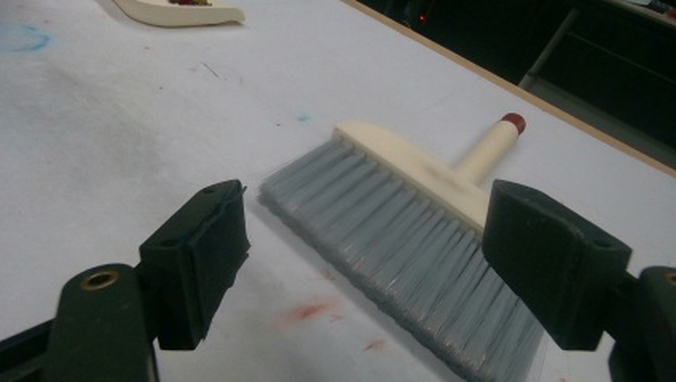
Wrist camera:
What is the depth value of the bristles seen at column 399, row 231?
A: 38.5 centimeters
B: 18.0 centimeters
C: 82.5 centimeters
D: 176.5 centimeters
B: 18.0 centimeters
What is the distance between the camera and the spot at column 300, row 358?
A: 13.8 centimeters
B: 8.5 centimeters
A: 13.8 centimeters
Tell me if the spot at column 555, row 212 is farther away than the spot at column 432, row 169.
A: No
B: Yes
A: No
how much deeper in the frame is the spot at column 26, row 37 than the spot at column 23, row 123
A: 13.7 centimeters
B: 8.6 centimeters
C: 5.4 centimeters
C: 5.4 centimeters
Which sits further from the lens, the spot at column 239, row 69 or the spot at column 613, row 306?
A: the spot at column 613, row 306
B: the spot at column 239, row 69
B: the spot at column 239, row 69
